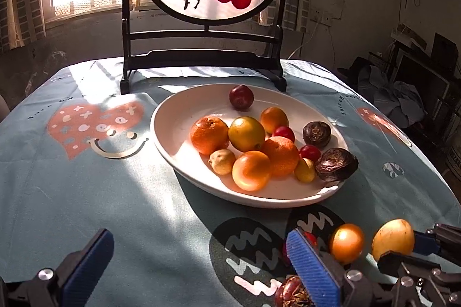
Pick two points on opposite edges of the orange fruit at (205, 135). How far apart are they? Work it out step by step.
Actual size: about 4.3 cm
Endpoints: (191, 142), (227, 126)
Apparent size = sqrt((227 - 191)^2 + (142 - 126)^2) = 39 px
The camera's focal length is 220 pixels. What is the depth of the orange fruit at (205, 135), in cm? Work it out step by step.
Depth = focal length * actual size / apparent size = 220 * 4.3 / 39 = 24.3 cm
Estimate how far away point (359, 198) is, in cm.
21.8
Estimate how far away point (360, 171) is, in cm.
25.6
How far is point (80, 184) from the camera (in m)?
0.209
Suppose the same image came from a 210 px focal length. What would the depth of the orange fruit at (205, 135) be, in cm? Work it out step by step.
Depth = focal length * actual size / apparent size = 210 * 4.3 / 39 = 23.2 cm
